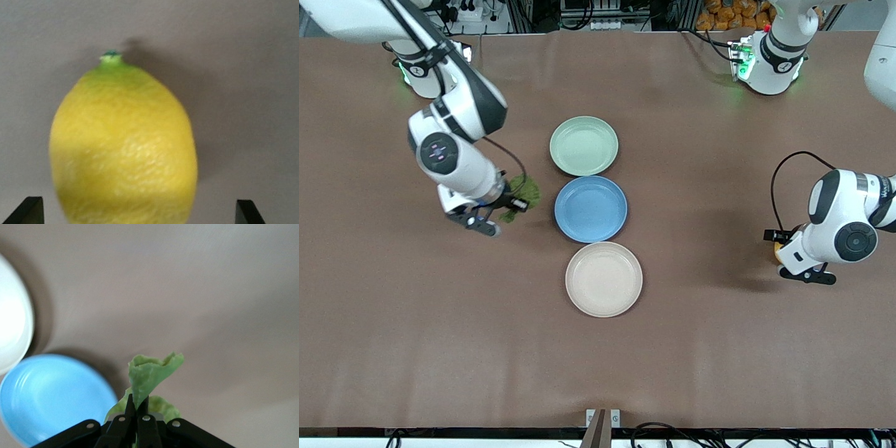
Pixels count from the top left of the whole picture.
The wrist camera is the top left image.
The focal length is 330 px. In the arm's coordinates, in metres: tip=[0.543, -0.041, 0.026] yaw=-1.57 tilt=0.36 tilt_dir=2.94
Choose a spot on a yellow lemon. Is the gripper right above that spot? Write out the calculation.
Yellow lemon: pixel (123, 156)
Spot straight below the gripper: (141, 205)
Error right in the image ≈ 0.001 m
Error up in the image ≈ 0.058 m
Image right, in the arm's axes = (cos(yaw), sin(yaw)) = (cos(-1.57), sin(-1.57)) = (0.001, -1.000)
Image up, in the arm's axes = (-sin(yaw), cos(yaw)) = (1.000, 0.001)
Move = error right × image right + error up × image up = 0.001 × (0.001, -1.000) + 0.058 × (1.000, 0.001) = (0.058, -0.001) m
Goal = tip + move = (0.543, -0.041) + (0.058, -0.001) = (0.601, -0.042) m
Distance to move = √(0.058² + (-0.001)²) = 0.058 m
Lined up (within 0.02 m)? 0.058 ≥ 0.02, so no
